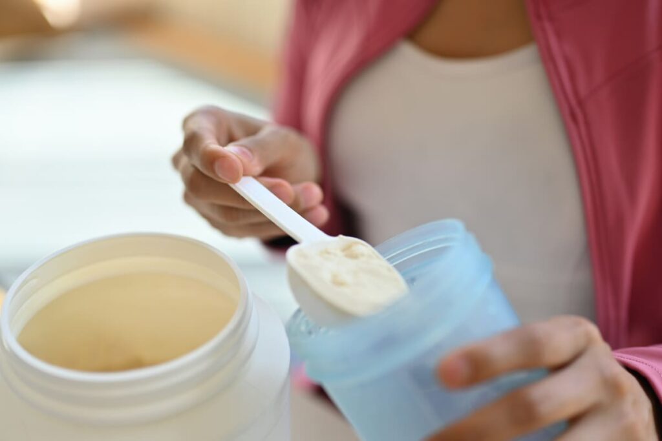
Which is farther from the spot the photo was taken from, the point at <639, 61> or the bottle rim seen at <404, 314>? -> point at <639, 61>
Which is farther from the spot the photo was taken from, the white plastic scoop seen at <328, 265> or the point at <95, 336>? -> point at <95, 336>
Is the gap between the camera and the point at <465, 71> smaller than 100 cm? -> yes
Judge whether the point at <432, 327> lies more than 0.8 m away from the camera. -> no
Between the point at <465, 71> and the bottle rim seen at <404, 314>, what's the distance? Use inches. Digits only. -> 13.3
